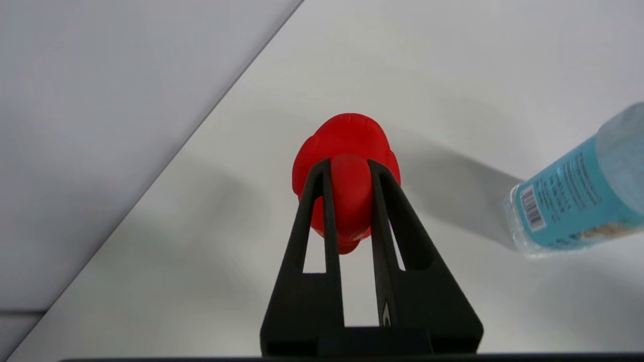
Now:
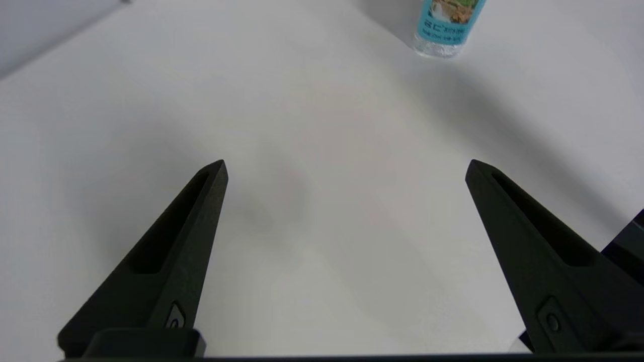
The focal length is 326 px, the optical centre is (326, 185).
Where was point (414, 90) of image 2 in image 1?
[554, 318]
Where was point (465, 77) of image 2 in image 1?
[603, 270]
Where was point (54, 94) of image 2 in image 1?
out of view
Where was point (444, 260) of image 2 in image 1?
out of view
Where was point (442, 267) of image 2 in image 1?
out of view
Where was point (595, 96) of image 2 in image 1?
out of view
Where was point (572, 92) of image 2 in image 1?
out of view
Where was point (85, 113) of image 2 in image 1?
out of view
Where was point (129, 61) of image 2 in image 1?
out of view
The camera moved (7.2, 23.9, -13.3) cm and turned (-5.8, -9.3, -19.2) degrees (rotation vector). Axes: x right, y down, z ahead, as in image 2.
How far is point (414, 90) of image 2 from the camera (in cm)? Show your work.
Same point in image 1: (554, 318)
Lens distortion: small
With the camera's turn undone = (554, 318) rotated by (5.8, 9.3, 19.2) degrees = (569, 375)
Shift in y = 375 − 90 = 285 px
Pixels from centre = 375 − 185 = 190 px
Depth = (focal length × move down − pixels from centre × move ahead) ÷ shift = (326 × 23.9 − 190 × (-13.3)) ÷ 285 = (7791.4 − (-2527)) ÷ 285 = 10318.4 ÷ 285 = 36.2 cm
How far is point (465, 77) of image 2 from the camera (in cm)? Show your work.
Same point in image 1: (603, 270)
Lens distortion: small
With the camera's turn undone = (603, 270) rotated by (5.8, 9.3, 19.2) degrees = (648, 352)
Shift in y = 352 − 77 = 275 px
Pixels from centre = 352 − 185 = 167 px
Depth = (focal length × move down − pixels from centre × move ahead) ÷ shift = (326 × 23.9 − 167 × (-13.3)) ÷ 275 = (7791.4 − (-2221.1)) ÷ 275 = 10012.5 ÷ 275 = 36.4 cm
